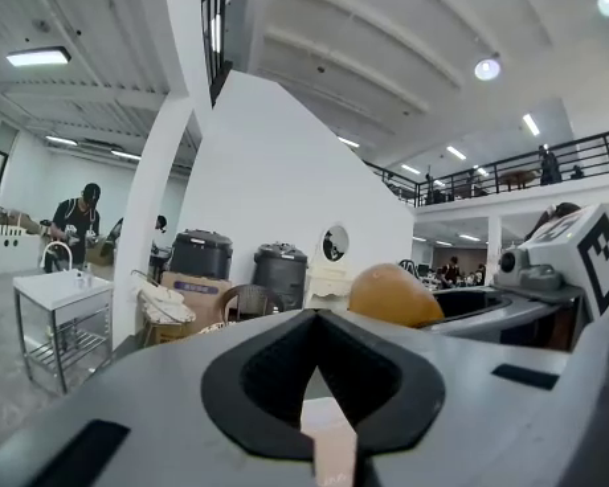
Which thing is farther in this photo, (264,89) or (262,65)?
(262,65)

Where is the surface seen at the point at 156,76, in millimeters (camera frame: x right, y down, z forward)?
(-1597, -1701, 1386)

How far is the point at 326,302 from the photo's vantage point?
2848 mm

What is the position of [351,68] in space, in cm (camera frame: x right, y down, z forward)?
(123.7, -459.9, 399.6)

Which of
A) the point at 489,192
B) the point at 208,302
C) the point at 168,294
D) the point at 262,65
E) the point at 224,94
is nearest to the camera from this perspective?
the point at 168,294

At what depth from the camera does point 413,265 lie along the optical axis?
120.94 inches

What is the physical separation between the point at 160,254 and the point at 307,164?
268.1 centimetres

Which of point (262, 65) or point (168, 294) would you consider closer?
point (168, 294)

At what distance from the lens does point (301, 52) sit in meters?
3.87

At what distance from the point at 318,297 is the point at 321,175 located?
5.790 feet

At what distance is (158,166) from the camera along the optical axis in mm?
1436

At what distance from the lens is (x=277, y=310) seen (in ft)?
5.92

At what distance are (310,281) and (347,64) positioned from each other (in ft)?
17.76

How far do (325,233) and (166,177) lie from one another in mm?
2097

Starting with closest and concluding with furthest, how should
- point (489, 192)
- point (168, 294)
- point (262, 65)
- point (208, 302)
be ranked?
point (168, 294) < point (208, 302) < point (489, 192) < point (262, 65)

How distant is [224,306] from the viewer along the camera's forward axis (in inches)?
63.20

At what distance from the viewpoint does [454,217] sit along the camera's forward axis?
4188 millimetres

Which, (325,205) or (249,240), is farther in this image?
(325,205)

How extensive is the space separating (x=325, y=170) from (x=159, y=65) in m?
2.46

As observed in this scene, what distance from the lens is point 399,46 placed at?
3.18 metres

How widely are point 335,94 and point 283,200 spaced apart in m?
4.99

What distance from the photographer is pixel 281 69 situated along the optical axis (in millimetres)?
4557

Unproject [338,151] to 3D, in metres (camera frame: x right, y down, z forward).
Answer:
(0.537, -1.457, 2.926)
